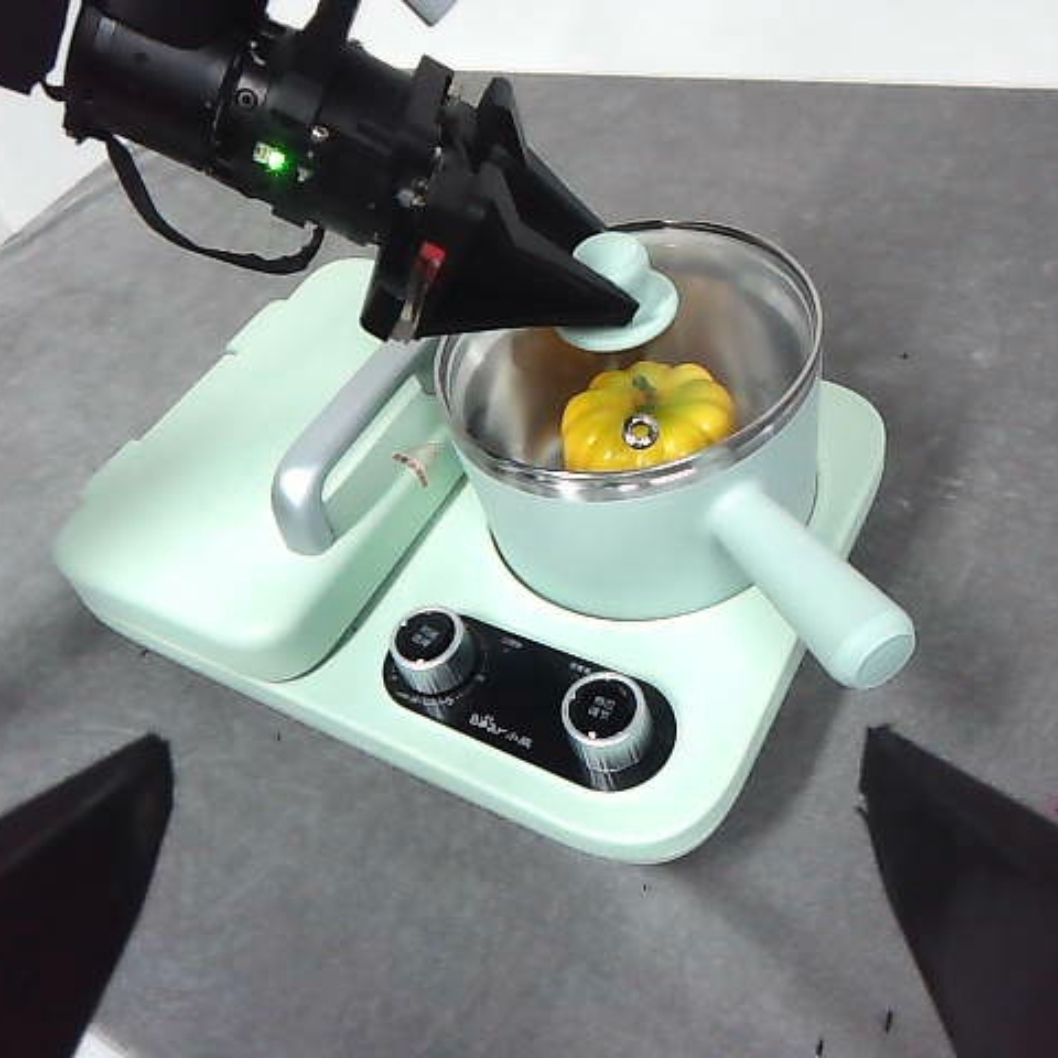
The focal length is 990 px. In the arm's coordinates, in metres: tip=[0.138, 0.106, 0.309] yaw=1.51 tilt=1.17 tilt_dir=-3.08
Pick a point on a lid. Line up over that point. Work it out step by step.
Lid: at (743, 300)
Spot straight below the gripper: below the picture
Error right in the picture ≈ 0.057 m
Error up in the picture ≈ 0.297 m
Picture right, in the arm's axes = (cos(yaw), sin(yaw)) = (cos(1.51), sin(1.51)) = (0.061, 0.998)
Picture up, in the arm's axes = (-sin(yaw), cos(yaw)) = (-0.998, 0.061)
Move = error right × picture right + error up × picture up = 0.057 × (0.061, 0.998) + 0.297 × (-0.998, 0.061) = (-0.293, 0.075) m
New position = tip + move = (0.138, 0.106) + (-0.293, 0.075) = (-0.155, 0.181) m
Distance to move = √((-0.293)² + 0.075²) = 0.302 m
Lined up already (within 0.02 m)? 0.302 ≥ 0.02, so no
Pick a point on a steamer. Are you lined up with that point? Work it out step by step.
Steamer: at (653, 554)
Spot straight below the gripper: below the picture
Error right in the picture ≈ 0.003 m
Error up in the picture ≈ 0.199 m
Picture right, in the arm's axes = (cos(yaw), sin(yaw)) = (cos(1.51), sin(1.51)) = (0.061, 0.998)
Picture up, in the arm's axes = (-sin(yaw), cos(yaw)) = (-0.998, 0.061)
Move = error right × picture right + error up × picture up = 0.003 × (0.061, 0.998) + 0.199 × (-0.998, 0.061) = (-0.198, 0.015) m
New position = tip + move = (0.138, 0.106) + (-0.198, 0.015) = (-0.060, 0.121) m
Distance to move = √((-0.198)² + 0.015²) = 0.199 m
Lined up (within 0.02 m)? 0.199 ≥ 0.02, so no
